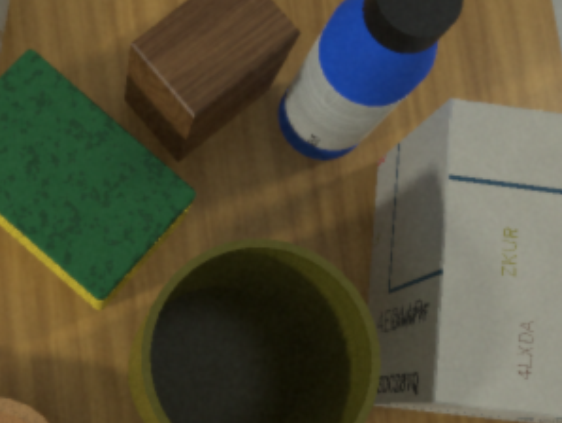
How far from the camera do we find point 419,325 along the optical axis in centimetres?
31.4

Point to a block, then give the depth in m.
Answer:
(208,61), 0.321 m

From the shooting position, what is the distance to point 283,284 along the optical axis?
31.9 cm

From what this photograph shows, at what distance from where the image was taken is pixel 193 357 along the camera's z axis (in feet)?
1.140

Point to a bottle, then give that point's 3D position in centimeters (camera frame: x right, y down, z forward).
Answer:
(370, 55), at (3.0, -5.4, 30.0)

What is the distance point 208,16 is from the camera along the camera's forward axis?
32.6 cm

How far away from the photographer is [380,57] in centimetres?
29.9

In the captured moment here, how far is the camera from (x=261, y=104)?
387mm

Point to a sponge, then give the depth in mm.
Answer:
(65, 178), 317 mm

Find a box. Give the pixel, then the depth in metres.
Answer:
[523, 267], 0.311 metres

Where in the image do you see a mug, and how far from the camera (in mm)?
(247, 369), 352 mm
